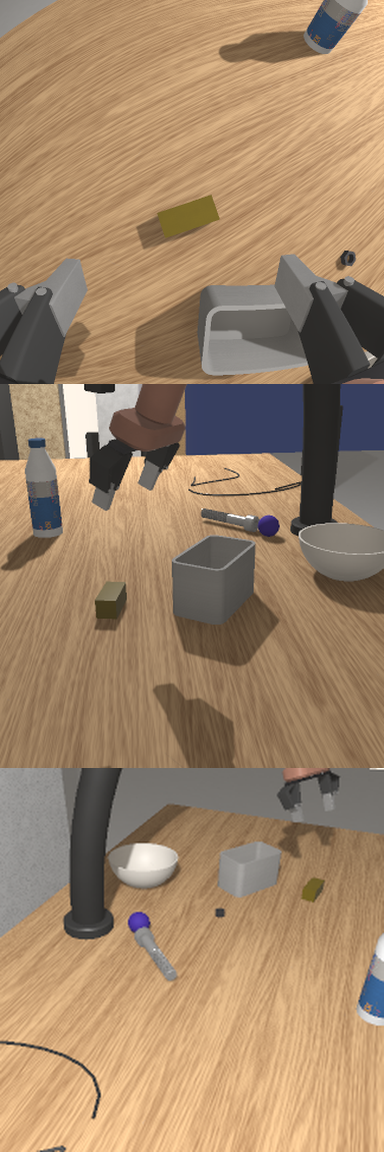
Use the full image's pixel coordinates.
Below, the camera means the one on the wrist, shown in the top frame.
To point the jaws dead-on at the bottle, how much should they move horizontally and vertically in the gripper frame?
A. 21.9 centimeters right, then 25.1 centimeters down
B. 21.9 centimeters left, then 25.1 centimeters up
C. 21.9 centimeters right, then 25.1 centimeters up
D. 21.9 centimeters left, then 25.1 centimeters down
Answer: C
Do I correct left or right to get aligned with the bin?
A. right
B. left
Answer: A
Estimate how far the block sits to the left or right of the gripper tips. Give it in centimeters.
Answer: 0.9 centimeters right
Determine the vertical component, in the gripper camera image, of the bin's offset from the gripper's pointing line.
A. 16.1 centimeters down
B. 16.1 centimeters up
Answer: A
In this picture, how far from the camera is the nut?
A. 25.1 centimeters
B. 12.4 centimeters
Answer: A
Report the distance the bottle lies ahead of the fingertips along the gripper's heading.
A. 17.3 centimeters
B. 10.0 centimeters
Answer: A
